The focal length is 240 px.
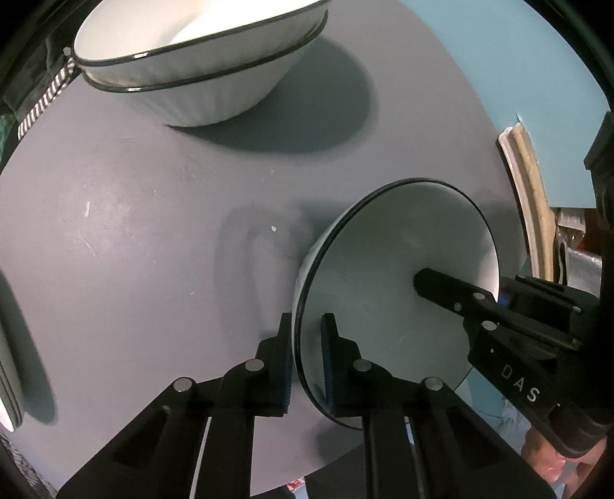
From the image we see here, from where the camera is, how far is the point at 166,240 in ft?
0.340

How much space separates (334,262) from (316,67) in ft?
0.411

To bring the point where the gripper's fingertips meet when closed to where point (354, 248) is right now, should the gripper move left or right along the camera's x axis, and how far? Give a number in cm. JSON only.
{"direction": "right", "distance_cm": 2.5}

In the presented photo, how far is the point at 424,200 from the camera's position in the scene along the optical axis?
10.5 centimetres

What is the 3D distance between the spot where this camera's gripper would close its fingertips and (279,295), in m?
0.023

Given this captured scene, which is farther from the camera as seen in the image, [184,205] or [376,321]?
[376,321]

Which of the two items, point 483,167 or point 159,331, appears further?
point 483,167

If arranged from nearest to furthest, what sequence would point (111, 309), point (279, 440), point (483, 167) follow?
1. point (111, 309)
2. point (279, 440)
3. point (483, 167)

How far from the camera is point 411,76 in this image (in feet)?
0.434

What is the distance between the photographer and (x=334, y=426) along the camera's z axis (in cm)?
13.7

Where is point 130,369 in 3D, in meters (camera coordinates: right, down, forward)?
(-0.105, 0.066, 0.100)

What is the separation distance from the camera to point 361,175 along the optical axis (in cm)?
12.7

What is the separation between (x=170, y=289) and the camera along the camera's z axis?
106mm

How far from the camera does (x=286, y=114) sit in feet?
0.371

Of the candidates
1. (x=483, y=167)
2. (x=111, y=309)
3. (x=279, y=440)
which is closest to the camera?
(x=111, y=309)

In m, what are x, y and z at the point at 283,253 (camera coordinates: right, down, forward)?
(-0.011, -0.003, 0.120)

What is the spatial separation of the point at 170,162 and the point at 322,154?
0.083 m

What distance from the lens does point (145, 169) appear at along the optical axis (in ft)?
0.316

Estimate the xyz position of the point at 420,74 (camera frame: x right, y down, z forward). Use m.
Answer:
(0.097, -0.156, 0.135)

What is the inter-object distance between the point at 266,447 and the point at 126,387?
0.105 m

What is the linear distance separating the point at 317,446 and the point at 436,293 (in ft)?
0.456

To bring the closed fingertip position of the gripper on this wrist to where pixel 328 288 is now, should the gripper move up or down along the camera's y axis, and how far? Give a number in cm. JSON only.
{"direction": "up", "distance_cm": 2.0}

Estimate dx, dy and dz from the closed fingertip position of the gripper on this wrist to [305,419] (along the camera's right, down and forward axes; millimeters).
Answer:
(0, 73, 0)

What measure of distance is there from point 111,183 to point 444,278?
189 mm

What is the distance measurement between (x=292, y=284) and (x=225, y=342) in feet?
0.160

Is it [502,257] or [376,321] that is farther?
[502,257]

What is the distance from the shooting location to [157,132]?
95 millimetres
